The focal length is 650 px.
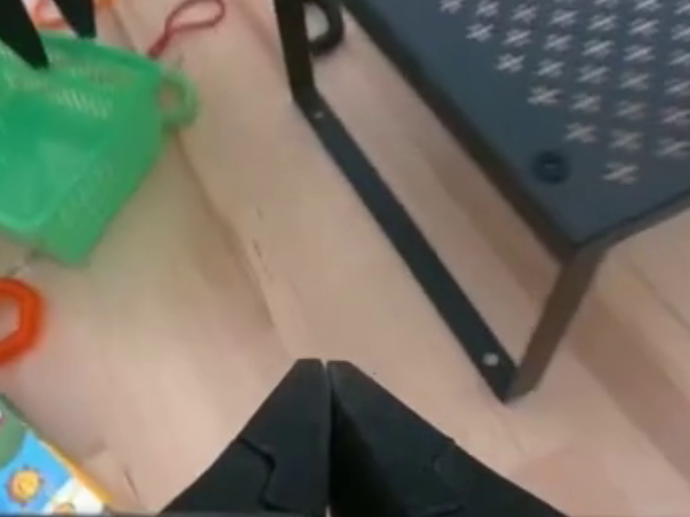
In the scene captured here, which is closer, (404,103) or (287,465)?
(287,465)

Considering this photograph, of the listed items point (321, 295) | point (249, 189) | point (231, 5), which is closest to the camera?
point (321, 295)

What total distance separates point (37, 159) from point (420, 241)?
0.757 ft

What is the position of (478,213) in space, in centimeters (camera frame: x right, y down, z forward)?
(6.5, -2.2, 33.5)

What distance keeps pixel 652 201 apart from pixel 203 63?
1.008ft

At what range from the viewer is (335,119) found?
1.222ft

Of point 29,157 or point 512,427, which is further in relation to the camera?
point 29,157

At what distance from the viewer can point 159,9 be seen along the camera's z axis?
0.437 m

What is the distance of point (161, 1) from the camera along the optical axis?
440 millimetres

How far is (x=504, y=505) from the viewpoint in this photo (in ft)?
0.204

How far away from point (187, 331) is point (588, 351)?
0.182 m

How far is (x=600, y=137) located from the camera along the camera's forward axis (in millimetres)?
182

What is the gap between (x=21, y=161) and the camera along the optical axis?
0.372m

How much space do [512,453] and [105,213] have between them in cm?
22.9

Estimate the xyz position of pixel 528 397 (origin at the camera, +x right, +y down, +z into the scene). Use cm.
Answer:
(7.7, 5.9, 28.5)

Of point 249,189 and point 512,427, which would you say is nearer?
point 512,427

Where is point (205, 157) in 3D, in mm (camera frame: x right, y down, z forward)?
(-80, -57, 365)

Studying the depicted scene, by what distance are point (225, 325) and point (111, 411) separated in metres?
0.066

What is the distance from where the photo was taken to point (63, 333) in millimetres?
311

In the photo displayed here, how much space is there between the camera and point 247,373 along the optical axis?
29.6 centimetres

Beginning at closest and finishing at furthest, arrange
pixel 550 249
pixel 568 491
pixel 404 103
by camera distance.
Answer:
pixel 550 249, pixel 568 491, pixel 404 103

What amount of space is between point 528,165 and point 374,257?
152 millimetres

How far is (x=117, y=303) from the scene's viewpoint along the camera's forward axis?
319 mm
